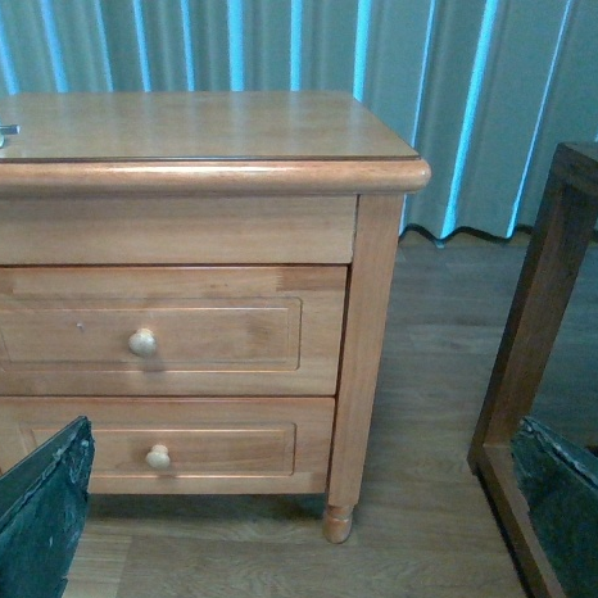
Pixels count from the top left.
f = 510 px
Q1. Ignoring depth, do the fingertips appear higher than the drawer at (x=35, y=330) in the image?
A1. no

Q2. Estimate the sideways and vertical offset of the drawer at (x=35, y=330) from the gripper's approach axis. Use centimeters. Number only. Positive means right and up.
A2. [-21.2, -18.4]

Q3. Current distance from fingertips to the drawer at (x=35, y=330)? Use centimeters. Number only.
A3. 43.4

